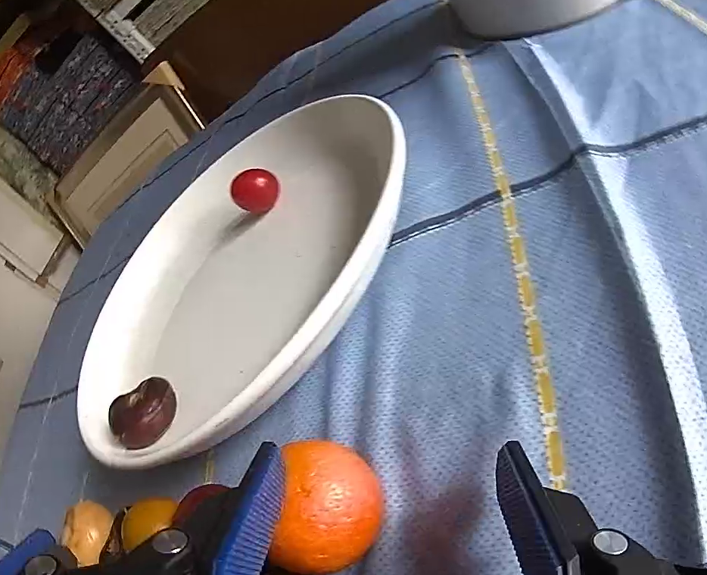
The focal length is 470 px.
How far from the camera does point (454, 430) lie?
145 mm

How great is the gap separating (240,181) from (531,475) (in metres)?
0.256

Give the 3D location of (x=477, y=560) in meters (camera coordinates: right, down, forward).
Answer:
(0.034, 0.077, 0.113)

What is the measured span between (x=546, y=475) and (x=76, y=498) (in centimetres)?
32.0

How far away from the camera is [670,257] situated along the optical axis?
13.1 centimetres

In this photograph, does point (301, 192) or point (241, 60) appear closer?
point (301, 192)

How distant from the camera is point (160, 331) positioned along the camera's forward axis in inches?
12.08

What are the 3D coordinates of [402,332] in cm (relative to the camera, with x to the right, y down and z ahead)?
(1.9, 1.8, 18.4)

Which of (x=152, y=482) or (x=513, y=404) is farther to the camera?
(x=152, y=482)

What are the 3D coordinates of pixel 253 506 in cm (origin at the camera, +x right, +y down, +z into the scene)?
(-2.3, 4.7, 9.3)

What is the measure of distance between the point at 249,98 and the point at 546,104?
1.384 feet

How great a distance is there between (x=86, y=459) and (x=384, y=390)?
263 mm

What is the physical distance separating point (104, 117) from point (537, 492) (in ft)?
5.076

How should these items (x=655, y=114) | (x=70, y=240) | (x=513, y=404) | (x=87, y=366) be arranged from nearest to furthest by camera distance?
(x=513, y=404)
(x=655, y=114)
(x=87, y=366)
(x=70, y=240)

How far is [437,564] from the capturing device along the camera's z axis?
120 mm

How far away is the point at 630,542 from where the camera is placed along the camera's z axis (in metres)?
0.064

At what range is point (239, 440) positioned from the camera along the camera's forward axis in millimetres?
202

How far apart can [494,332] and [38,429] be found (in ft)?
1.530

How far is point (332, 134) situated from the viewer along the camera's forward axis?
0.943ft

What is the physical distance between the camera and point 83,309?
0.487 metres

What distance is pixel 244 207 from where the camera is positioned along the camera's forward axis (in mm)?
299

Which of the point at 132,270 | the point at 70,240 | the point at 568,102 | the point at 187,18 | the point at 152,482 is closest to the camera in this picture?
the point at 568,102

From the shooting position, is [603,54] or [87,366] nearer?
[603,54]
